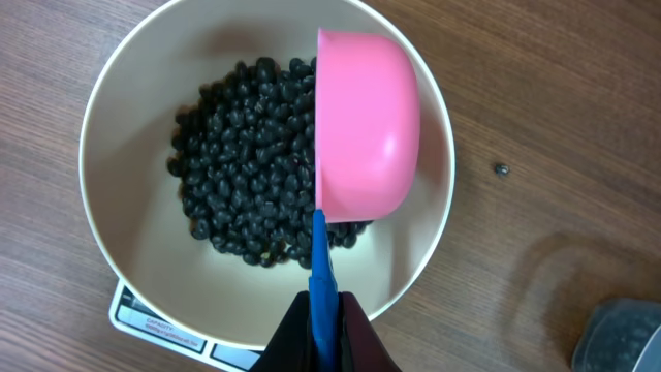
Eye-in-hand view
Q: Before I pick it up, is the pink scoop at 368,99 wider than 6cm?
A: No
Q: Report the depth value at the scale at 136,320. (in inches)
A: About 9.4in
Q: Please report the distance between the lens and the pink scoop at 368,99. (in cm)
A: About 11.6cm
